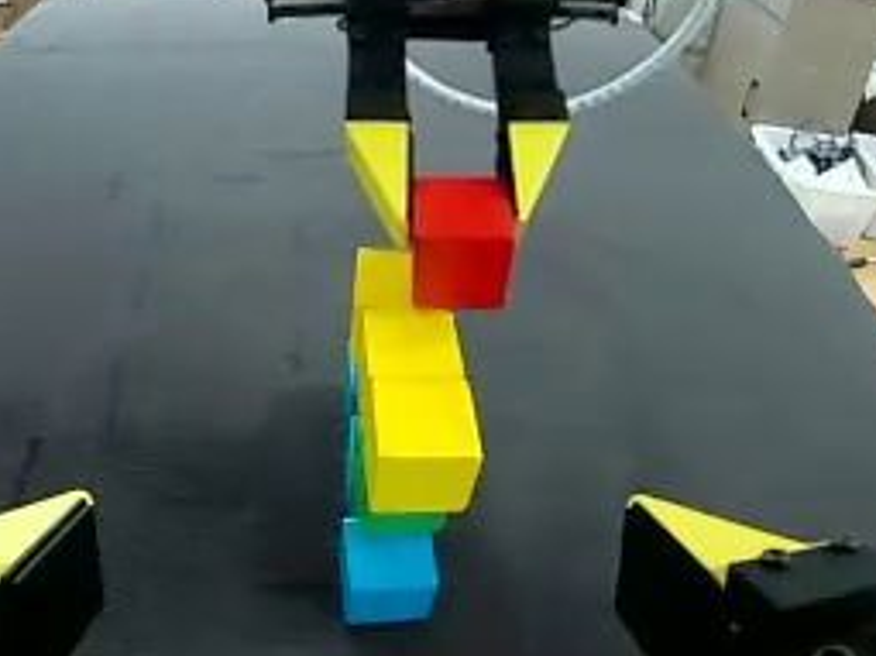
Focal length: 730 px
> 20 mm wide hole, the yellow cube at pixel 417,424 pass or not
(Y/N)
N.
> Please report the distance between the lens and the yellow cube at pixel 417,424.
20.6 cm.
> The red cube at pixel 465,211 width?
3.0 cm.
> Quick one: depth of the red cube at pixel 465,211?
22.0 cm.
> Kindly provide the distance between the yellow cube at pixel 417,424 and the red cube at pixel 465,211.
6.6 cm.
